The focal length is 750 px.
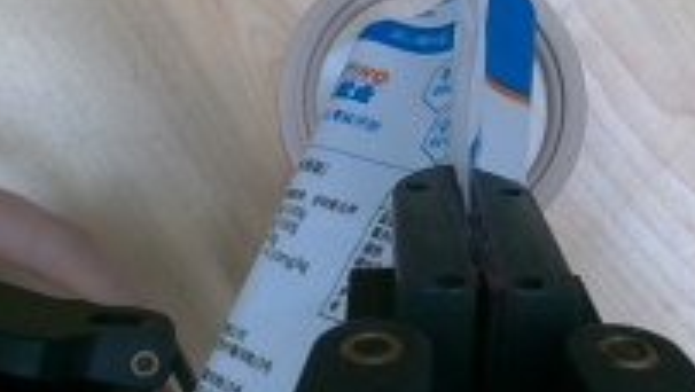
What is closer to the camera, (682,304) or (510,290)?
(510,290)

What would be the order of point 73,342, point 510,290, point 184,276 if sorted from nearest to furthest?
point 510,290 → point 73,342 → point 184,276

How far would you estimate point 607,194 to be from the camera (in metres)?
0.28

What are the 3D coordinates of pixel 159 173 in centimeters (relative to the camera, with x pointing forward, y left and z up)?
(27.9, 6.8, 0.8)

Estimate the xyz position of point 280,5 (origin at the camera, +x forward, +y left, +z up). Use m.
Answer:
(0.284, 0.025, 0.072)

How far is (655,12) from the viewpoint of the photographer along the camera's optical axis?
286mm

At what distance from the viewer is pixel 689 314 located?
280 millimetres

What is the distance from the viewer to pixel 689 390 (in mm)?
66

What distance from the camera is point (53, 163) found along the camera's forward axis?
10.98 inches

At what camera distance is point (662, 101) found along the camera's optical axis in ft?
0.93

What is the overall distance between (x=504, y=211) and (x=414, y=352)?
0.03 metres

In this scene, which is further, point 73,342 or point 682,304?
point 682,304

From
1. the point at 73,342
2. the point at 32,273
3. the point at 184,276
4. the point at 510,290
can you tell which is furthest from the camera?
the point at 184,276

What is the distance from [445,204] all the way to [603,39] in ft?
0.68

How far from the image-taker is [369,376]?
6.9 cm

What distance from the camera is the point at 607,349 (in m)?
0.07

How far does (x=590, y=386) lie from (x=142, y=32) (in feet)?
0.81

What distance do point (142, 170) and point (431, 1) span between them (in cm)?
13.6

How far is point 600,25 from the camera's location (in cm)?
28.6

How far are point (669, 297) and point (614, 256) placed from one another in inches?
1.06

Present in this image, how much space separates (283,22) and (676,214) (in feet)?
0.55

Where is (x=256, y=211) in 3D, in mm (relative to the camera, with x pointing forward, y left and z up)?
(279, 33, -6)

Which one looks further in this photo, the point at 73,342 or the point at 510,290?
the point at 73,342
